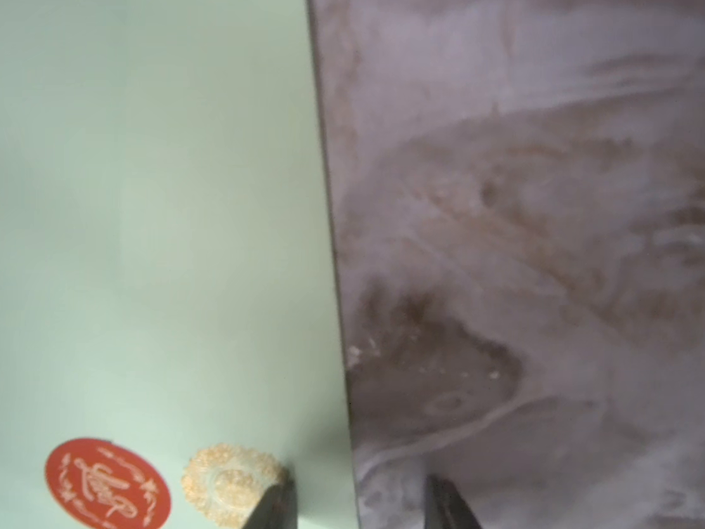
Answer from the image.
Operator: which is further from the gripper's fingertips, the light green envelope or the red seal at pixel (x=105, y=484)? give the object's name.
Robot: The light green envelope
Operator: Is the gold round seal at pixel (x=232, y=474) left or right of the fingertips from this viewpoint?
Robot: Left
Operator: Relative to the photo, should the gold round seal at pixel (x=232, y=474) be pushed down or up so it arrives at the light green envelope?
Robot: Up
